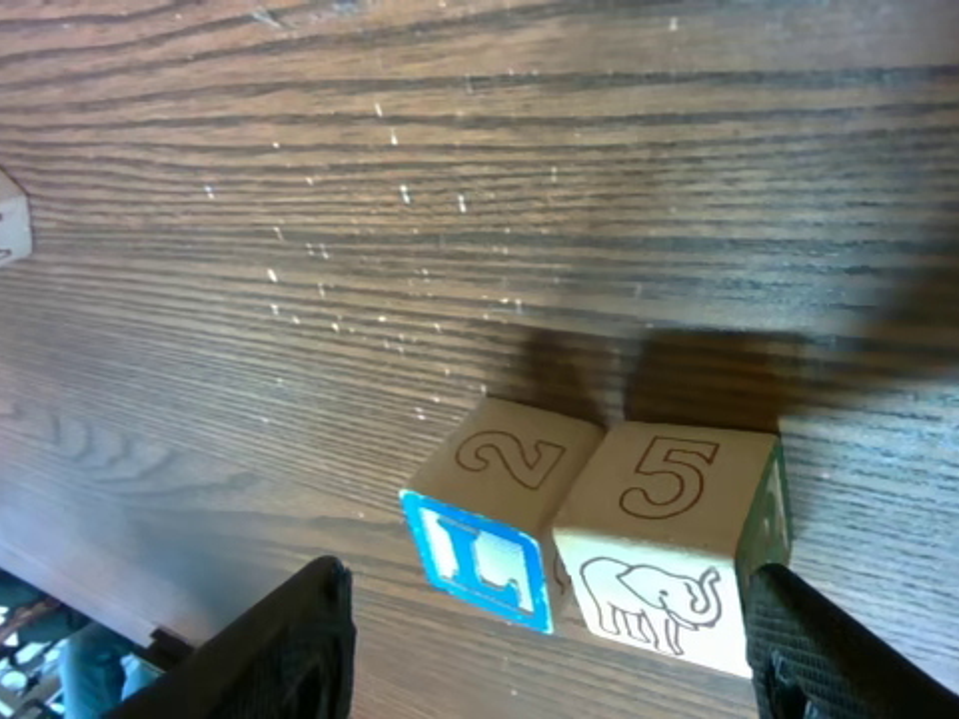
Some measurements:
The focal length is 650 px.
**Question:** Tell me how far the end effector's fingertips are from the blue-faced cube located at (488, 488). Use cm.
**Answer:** about 3.1 cm

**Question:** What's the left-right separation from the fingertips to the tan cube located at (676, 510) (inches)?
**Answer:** right: 0.7 in

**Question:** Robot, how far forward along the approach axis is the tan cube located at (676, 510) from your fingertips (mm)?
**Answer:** about 11 mm

